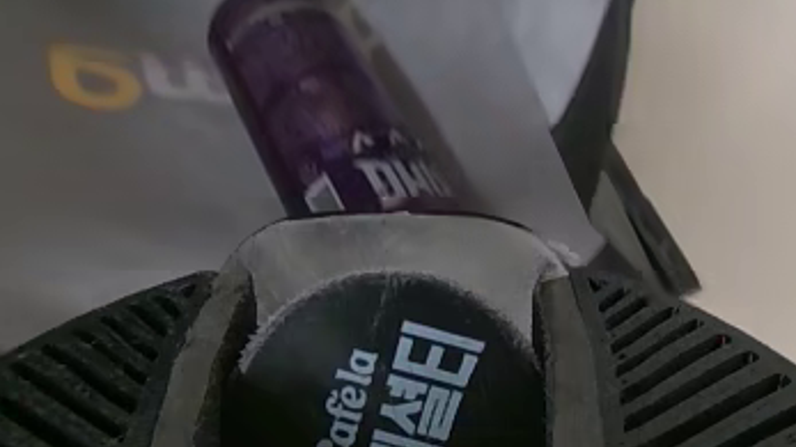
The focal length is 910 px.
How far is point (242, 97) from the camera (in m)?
0.361
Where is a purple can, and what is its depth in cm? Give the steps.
Position in the image: (338, 152)
Endpoints: (261, 156), (374, 81)
Span in pixels = sqrt((374 - 261)^2 + (156 - 81)^2) = 136 px
Real span ≈ 5.2 cm
Distance from the camera = focal length * real span / span in pixels = 910 * 5.2 / 136 = 34.8 cm
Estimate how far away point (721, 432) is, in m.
0.084
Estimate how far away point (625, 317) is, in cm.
10.7
